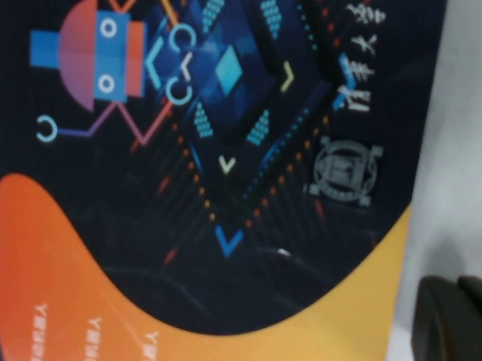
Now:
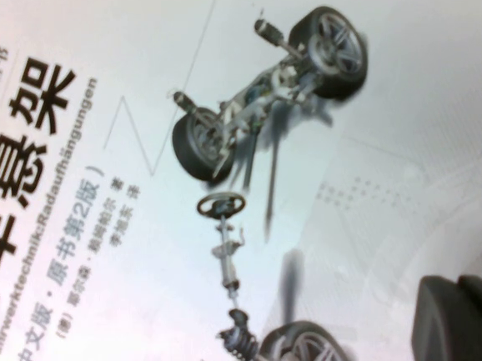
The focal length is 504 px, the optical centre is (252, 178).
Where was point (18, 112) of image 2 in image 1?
out of view
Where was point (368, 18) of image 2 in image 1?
out of view
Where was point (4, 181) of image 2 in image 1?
out of view
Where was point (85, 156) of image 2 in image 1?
out of view
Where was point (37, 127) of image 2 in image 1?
out of view
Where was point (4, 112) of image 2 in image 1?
out of view
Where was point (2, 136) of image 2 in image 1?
out of view
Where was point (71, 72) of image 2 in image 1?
out of view
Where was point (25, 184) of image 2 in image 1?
out of view
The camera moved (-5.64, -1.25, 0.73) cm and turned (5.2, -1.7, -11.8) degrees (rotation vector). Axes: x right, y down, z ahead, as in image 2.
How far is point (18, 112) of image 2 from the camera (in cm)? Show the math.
Same point in image 1: out of view, so can't triangulate
Depth ≈ 17.3 cm
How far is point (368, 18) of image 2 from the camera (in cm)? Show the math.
Same point in image 1: out of view, so can't triangulate
Depth ≈ 14.0 cm
